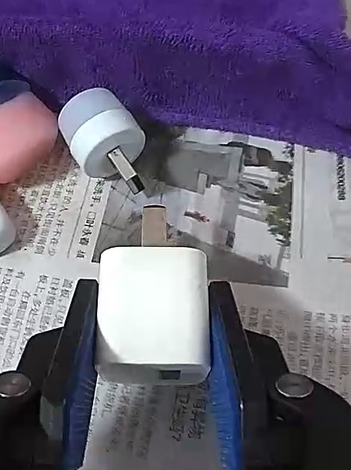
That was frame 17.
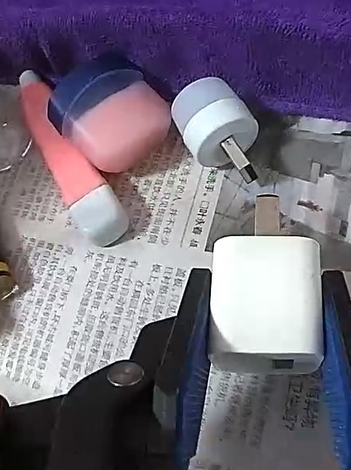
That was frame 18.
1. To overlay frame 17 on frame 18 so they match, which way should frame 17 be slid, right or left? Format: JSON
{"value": "right"}
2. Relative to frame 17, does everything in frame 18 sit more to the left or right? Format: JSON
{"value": "right"}
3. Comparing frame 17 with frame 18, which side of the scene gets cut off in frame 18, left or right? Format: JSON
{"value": "right"}
